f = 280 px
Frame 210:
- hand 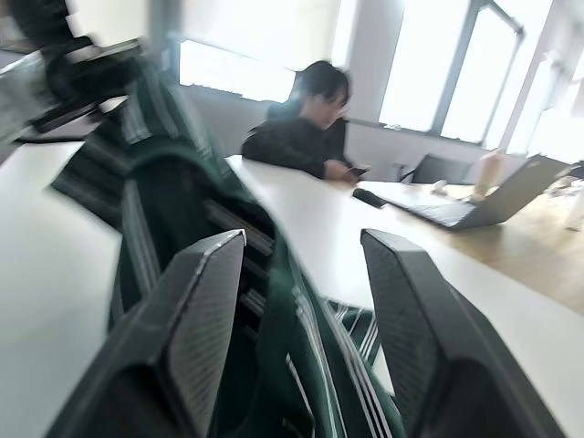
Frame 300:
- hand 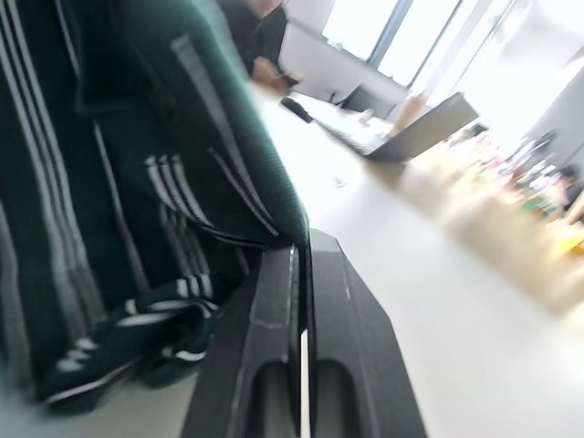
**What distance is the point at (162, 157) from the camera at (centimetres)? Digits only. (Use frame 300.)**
11.2

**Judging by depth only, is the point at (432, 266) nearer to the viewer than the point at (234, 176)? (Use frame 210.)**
yes

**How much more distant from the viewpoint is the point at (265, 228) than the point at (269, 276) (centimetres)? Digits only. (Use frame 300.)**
2.4

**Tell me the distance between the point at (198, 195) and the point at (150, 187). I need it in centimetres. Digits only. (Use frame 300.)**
2.9

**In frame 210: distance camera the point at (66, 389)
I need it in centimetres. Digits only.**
19.2

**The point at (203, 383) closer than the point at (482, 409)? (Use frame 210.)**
no

